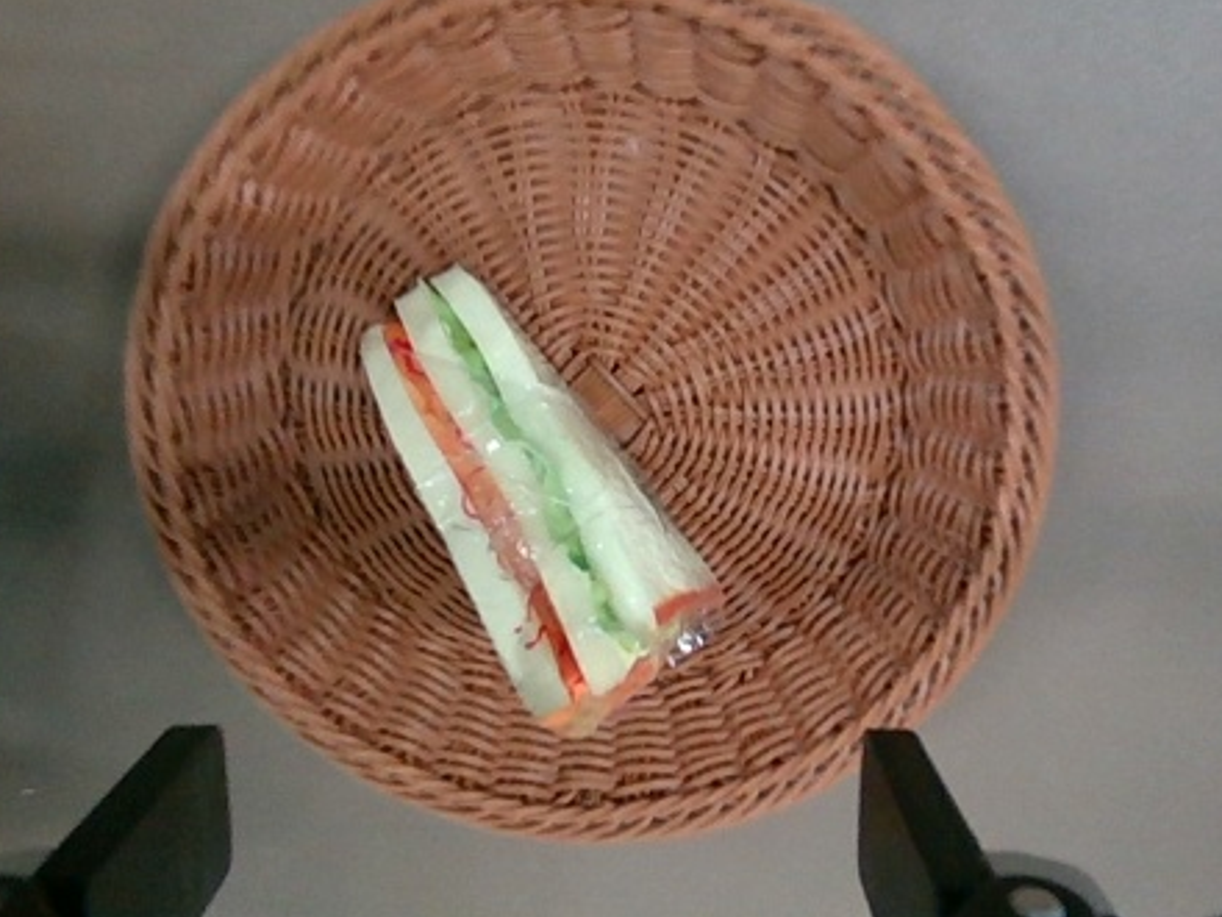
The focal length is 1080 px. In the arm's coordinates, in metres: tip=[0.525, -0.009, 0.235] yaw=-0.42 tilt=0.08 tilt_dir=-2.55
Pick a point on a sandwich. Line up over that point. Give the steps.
Sandwich: at (545, 504)
Where the gripper would land: (620, 403)
Error right in the image: about -0.018 m
Error up in the image: about -0.011 m
Image right, in the arm's axes = (cos(yaw), sin(yaw)) = (cos(-0.42), sin(-0.42)) = (0.913, -0.408)
Image up, in the arm's axes = (-sin(yaw), cos(yaw)) = (0.408, 0.913)
Move = error right * image right + error up * image up = -0.018 * (0.913, -0.408) + (-0.011) * (0.408, 0.913) = (-0.021, -0.003) m
Goal = tip + move = (0.525, -0.009) + (-0.021, -0.003) = (0.504, -0.012) m
Distance to move = sqrt((-0.021)^2 + (-0.003)^2) = 0.021 m
Lined up before the move (within 0.02 m)? 0.021 >= 0.02, so no
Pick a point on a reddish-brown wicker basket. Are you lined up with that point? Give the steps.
Reddish-brown wicker basket: at (901, 243)
Where the gripper would land: (620, 403)
Error right in the image: about 0.092 m
Error up in the image: about 0.056 m
Image right, in the arm's axes = (cos(yaw), sin(yaw)) = (cos(-0.42), sin(-0.42)) = (0.913, -0.408)
Image up, in the arm's axes = (-sin(yaw), cos(yaw)) = (0.408, 0.913)
Move = error right * image right + error up * image up = 0.092 * (0.913, -0.408) + 0.056 * (0.408, 0.913) = (0.107, 0.014) m
Goal = tip + move = (0.525, -0.009) + (0.107, 0.014) = (0.632, 0.005) m
Distance to move = sqrt(0.107^2 + 0.014^2) = 0.108 m
Lined up (within 0.02 m)? 0.108 >= 0.02, so no
